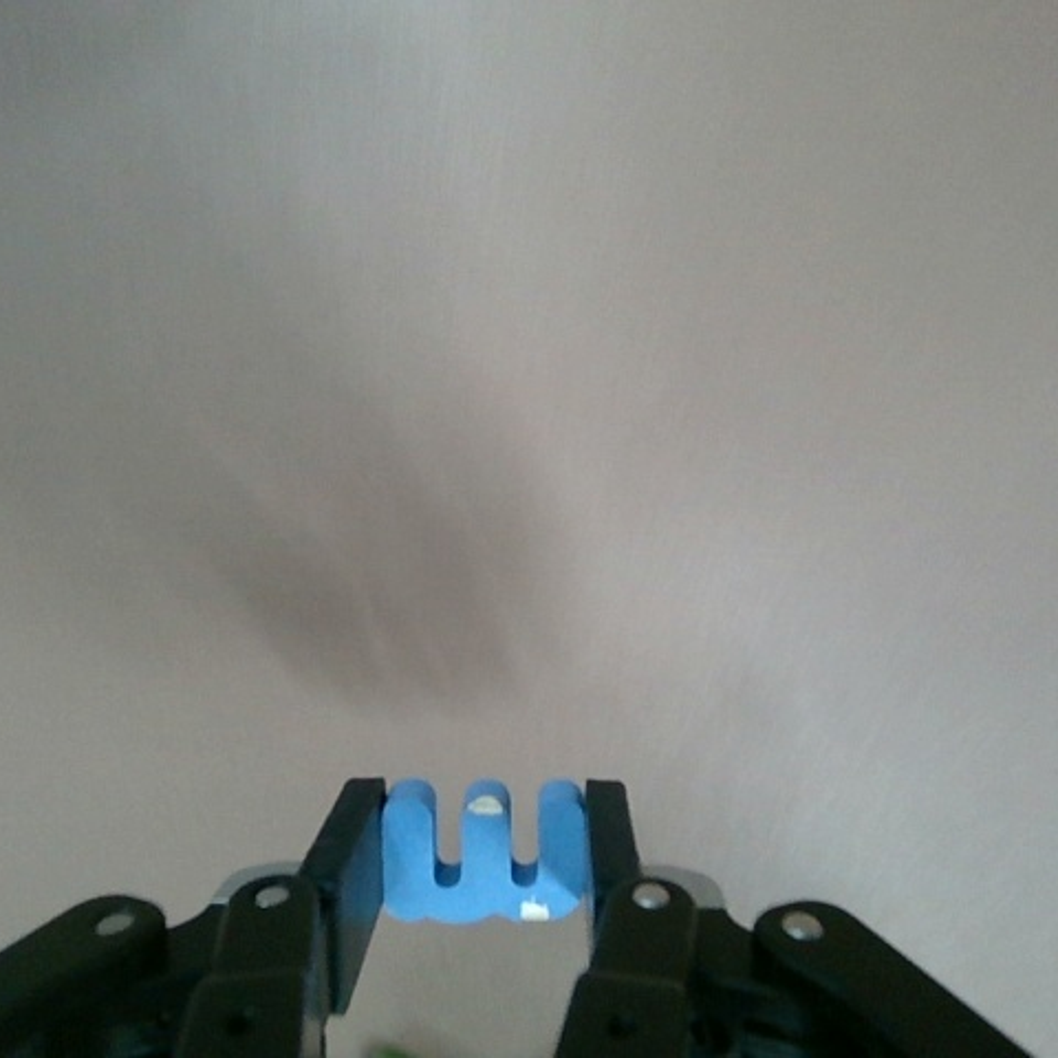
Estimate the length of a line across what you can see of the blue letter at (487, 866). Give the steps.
Actual span ≈ 2.3 cm
Edges: (487, 781), (487, 918)
Span in the image = 918 − 781 = 137 px
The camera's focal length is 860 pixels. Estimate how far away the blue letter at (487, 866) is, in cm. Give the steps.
Distance from the camera = focal length × actual span / span in the image = 860 × 2.3 / 137 = 14.4 cm
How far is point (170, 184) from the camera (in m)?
0.190
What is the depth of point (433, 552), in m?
0.204
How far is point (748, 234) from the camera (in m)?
0.195
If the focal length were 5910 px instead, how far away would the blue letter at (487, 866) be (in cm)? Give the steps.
Distance from the camera = focal length × actual span / span in the image = 5910 × 2.3 / 137 = 99.2 cm
